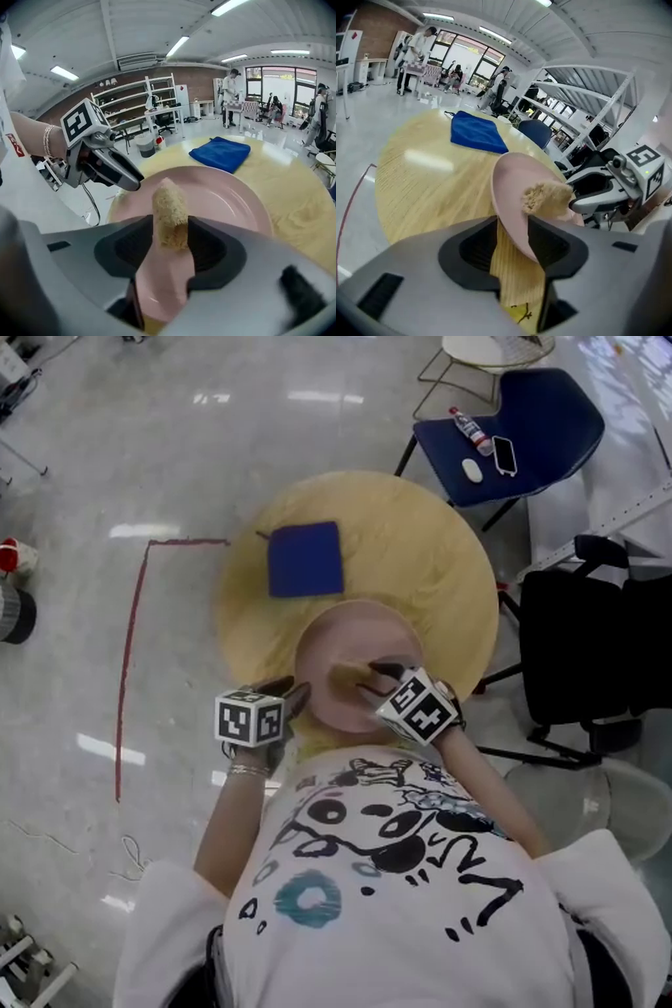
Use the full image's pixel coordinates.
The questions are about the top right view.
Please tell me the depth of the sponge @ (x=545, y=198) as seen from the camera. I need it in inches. Somewhere near 5.5 inches.
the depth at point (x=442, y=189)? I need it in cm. It's 12.5 centimetres away.
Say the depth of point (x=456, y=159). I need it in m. Maybe 0.175 metres.
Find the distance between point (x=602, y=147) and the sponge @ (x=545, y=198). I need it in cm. Close to 147.8 centimetres.
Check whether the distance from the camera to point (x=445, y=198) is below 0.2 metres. Yes.
